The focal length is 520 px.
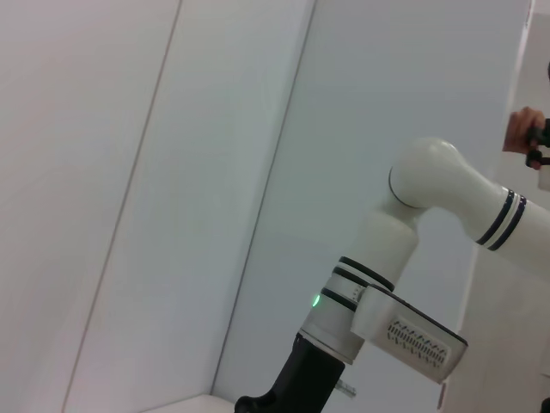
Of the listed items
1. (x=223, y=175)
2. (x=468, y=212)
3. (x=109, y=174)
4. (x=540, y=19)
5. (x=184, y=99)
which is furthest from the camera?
(x=540, y=19)

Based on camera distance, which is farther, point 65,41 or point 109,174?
point 109,174

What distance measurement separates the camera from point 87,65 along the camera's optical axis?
544 mm

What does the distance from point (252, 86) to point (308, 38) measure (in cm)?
21.1

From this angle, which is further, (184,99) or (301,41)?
(301,41)

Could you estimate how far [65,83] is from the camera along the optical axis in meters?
0.524

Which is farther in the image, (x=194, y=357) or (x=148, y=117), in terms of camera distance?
(x=194, y=357)

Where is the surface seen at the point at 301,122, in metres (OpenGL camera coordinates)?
(0.061, 0.161, -0.982)

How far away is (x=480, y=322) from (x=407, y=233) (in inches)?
50.19

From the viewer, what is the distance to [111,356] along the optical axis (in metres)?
0.683

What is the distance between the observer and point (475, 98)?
87.2cm

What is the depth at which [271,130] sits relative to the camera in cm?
96.4

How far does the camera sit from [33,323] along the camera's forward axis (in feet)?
1.808

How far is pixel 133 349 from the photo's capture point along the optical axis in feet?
2.373

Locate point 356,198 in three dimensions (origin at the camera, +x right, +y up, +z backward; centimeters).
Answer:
(15.4, 1.8, -92.2)

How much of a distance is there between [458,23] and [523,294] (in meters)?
0.997

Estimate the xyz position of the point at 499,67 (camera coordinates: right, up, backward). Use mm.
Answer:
(378, 231, -866)

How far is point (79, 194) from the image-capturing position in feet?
1.871

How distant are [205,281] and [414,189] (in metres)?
0.457

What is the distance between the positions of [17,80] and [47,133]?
0.194 feet

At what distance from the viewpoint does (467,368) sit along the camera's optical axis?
1636mm

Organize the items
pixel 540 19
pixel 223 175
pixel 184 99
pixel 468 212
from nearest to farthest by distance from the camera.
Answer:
pixel 468 212
pixel 184 99
pixel 223 175
pixel 540 19

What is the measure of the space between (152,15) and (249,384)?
0.648 metres
